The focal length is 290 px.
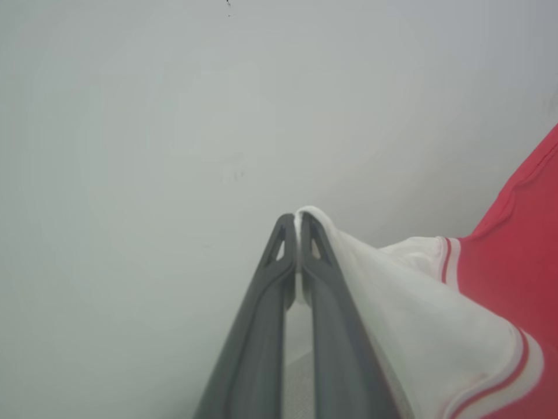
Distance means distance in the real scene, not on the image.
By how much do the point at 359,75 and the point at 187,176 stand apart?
34.4 centimetres

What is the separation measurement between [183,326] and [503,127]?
0.776 metres

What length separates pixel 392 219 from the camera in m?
0.566

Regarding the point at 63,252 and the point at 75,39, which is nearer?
the point at 75,39

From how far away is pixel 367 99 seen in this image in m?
0.488

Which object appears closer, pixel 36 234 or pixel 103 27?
pixel 103 27

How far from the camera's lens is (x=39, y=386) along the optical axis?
59.1cm

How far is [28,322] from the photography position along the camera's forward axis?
1.768 feet

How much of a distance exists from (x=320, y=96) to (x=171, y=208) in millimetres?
320

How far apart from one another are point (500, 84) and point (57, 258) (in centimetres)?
88.1

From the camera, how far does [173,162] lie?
19.10 inches

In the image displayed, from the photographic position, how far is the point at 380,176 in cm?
53.4

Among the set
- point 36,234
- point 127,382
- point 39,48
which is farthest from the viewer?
point 127,382

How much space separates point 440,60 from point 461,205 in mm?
304

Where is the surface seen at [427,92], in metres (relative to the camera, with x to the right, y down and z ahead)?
(0.279, -0.220, 0.496)

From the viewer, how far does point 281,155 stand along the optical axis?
0.501m

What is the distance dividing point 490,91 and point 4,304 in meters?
0.983

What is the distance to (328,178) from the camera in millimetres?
523

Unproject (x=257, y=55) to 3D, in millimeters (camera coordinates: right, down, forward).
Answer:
(-34, -248, 453)

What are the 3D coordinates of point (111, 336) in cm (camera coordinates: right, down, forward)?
(-31.7, 24.0, 57.3)

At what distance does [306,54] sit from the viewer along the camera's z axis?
45.8cm

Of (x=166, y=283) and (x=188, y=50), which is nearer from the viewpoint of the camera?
(x=188, y=50)

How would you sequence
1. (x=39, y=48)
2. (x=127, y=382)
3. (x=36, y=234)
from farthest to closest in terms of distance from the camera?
(x=127, y=382) > (x=36, y=234) > (x=39, y=48)
